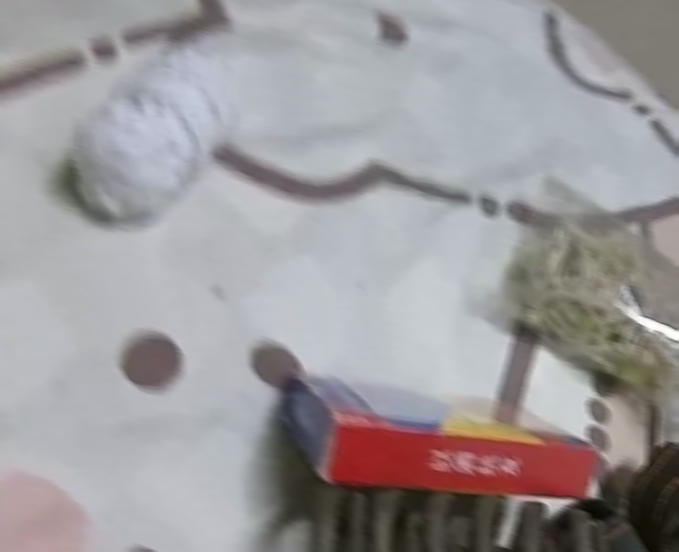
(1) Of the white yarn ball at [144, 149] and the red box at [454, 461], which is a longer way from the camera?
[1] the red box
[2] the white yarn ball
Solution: [2]
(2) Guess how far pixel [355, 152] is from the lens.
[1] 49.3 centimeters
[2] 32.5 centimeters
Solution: [2]
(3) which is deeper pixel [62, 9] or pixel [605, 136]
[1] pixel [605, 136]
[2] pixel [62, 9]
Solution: [1]
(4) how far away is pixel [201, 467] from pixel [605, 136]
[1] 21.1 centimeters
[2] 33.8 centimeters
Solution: [2]
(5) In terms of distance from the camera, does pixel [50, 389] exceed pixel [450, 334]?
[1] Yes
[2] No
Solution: [2]
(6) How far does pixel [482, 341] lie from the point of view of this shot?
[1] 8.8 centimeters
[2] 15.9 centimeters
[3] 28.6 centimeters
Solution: [3]
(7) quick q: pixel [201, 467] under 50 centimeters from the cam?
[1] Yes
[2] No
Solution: [1]
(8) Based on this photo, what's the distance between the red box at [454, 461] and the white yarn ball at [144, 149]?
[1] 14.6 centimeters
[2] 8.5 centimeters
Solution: [1]
